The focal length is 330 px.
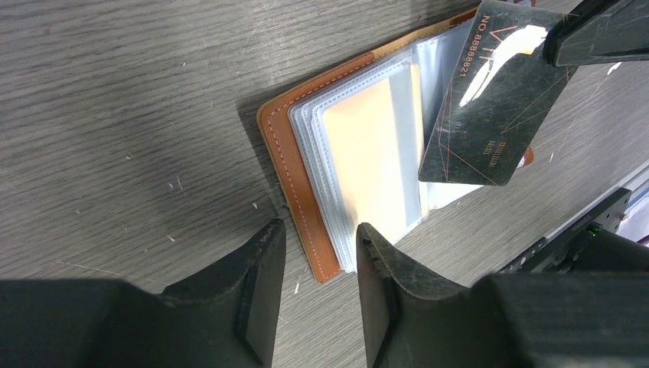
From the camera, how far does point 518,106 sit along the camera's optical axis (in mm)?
151

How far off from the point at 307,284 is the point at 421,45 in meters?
0.128

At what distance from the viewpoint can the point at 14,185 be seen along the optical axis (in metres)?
0.095

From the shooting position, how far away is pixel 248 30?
0.112 m

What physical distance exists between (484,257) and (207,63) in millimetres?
259

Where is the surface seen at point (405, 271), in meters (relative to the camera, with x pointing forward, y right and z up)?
(0.085, 0.021, -0.022)

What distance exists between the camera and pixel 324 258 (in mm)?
162

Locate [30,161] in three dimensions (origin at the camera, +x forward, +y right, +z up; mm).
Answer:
(95, -85, 7)

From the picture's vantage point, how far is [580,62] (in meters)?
0.134

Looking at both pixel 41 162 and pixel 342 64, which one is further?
pixel 342 64

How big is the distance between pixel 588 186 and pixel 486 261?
0.526ft

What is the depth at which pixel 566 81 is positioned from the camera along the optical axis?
0.478 ft

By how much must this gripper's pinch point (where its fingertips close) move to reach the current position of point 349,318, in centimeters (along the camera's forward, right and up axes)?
(5.9, 1.8, -6.6)

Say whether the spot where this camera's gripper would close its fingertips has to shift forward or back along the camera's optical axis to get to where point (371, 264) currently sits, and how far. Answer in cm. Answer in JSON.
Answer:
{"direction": "back", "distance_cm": 5.8}

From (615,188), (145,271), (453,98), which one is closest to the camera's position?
(145,271)

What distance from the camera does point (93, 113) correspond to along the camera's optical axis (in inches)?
3.88

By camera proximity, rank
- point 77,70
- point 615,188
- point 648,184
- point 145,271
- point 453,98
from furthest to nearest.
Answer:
point 648,184 → point 615,188 → point 453,98 → point 145,271 → point 77,70

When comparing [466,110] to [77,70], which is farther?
[466,110]

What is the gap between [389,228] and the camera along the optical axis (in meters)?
0.172

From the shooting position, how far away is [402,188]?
166 mm

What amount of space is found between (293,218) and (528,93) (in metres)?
0.120

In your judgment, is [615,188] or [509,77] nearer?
[509,77]

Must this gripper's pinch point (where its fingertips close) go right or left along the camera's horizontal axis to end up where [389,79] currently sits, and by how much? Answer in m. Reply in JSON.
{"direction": "right", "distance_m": 0.029}

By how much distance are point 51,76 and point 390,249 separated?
10.9cm

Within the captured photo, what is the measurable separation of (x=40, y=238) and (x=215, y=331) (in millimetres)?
88

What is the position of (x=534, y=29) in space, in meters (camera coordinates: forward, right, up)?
(0.132, 0.085, 0.063)

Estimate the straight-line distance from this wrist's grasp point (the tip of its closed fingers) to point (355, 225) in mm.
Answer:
18
